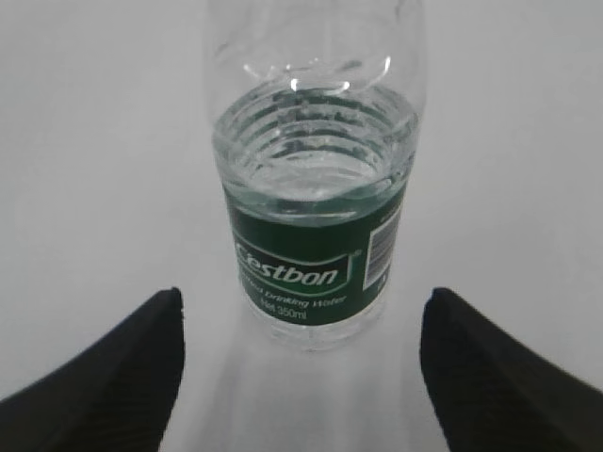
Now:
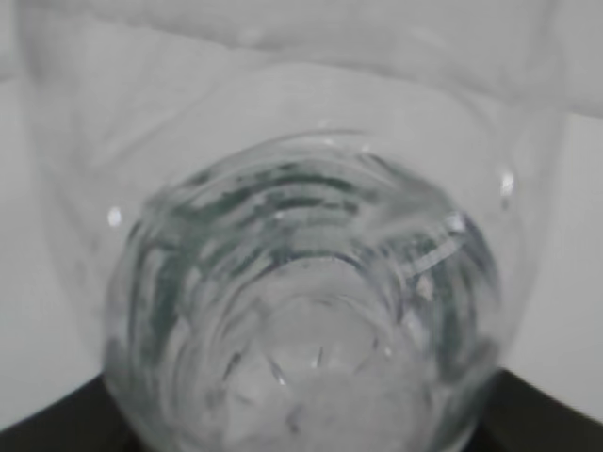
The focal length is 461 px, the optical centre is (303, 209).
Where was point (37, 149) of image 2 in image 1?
out of view
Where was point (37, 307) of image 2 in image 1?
out of view
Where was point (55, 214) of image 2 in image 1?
out of view
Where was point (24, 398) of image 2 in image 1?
out of view
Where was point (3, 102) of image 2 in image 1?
out of view
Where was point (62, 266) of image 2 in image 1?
out of view
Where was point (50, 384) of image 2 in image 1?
out of view
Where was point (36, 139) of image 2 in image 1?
out of view
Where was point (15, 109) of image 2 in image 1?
out of view
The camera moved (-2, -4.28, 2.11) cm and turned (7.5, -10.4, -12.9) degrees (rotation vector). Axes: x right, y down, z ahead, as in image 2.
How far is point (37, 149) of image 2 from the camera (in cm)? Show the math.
Match in image 1: out of view, so can't triangulate
Estimated depth ≈ 35.6 cm
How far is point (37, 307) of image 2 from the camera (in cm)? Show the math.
Match in image 1: out of view, so can't triangulate
Estimated depth ≈ 24.1 cm
